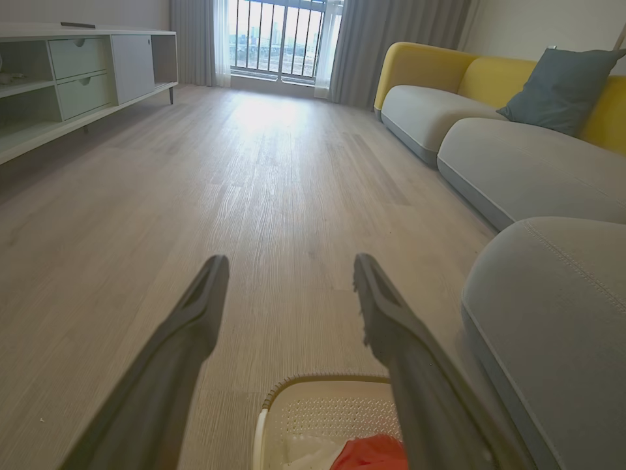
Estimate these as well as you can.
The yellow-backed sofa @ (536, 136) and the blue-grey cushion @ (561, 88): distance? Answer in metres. Measured point to point, the yellow-backed sofa @ (536, 136) and the blue-grey cushion @ (561, 88) are 0.47 metres apart.
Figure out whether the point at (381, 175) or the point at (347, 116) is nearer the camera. Of the point at (347, 116) and the point at (381, 175), the one in front from the camera's view is the point at (381, 175).
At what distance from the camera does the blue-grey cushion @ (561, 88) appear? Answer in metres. Seen from the camera, the blue-grey cushion @ (561, 88) lies at a depth of 1.54 metres.
